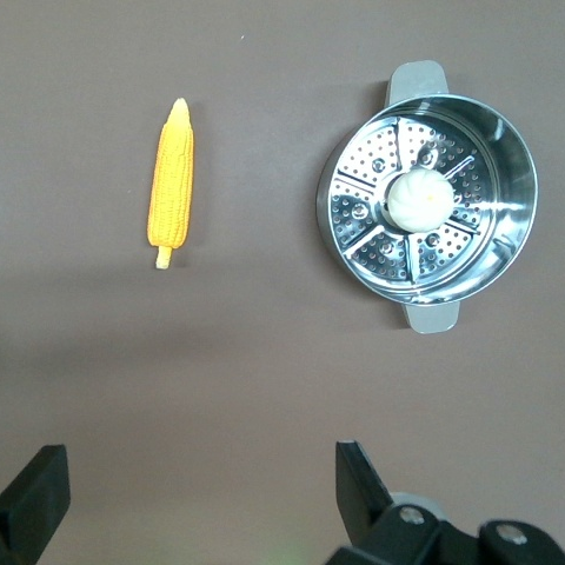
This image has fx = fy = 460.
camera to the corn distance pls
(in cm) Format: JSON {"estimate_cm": 54.8}
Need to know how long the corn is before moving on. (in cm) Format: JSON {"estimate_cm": 20.9}
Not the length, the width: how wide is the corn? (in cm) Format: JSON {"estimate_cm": 4.6}
